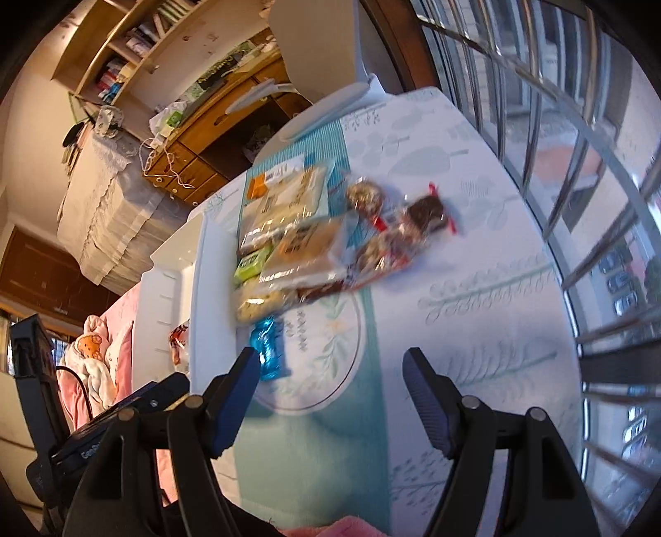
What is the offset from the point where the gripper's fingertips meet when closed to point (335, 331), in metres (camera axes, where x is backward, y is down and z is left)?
(-0.155, 0.016, -0.003)

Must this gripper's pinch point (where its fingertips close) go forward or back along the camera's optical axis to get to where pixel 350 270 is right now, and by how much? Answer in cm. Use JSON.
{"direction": "forward", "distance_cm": 14.1}

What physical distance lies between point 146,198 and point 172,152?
0.386 m

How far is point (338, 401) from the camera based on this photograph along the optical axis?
0.255 meters

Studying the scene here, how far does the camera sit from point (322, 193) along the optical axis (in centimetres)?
30.1

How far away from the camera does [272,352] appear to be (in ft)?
0.996

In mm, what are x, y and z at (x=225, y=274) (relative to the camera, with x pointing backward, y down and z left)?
(-363, -15, 162)

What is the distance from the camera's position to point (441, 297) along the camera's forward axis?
0.240 meters

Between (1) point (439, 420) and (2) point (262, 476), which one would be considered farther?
(2) point (262, 476)

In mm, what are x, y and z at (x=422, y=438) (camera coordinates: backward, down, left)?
(-202, 151, -89)

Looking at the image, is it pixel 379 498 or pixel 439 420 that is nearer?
pixel 439 420

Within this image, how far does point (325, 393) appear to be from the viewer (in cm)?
26.5

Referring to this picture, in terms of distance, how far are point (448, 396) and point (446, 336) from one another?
0.168 metres

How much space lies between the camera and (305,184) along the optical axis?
0.328m

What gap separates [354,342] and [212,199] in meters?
0.493

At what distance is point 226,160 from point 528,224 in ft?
4.849

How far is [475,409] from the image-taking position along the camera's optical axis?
6.6cm

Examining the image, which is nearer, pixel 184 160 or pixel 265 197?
pixel 265 197

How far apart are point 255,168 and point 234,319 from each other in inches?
12.91

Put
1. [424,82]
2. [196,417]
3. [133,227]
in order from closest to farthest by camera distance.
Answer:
[196,417] < [424,82] < [133,227]

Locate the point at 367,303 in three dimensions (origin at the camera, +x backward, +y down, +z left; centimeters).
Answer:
(-27.6, 2.1, -3.9)

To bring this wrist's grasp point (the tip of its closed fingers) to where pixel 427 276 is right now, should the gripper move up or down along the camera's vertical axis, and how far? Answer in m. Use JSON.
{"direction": "up", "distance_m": 0.044}

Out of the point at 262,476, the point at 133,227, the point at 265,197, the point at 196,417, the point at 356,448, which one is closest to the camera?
the point at 196,417

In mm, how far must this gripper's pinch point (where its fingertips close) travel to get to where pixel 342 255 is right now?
154

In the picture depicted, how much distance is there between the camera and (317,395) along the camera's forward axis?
0.268m

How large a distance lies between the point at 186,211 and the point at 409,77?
145.1 centimetres

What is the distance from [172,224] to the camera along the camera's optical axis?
1.323 m
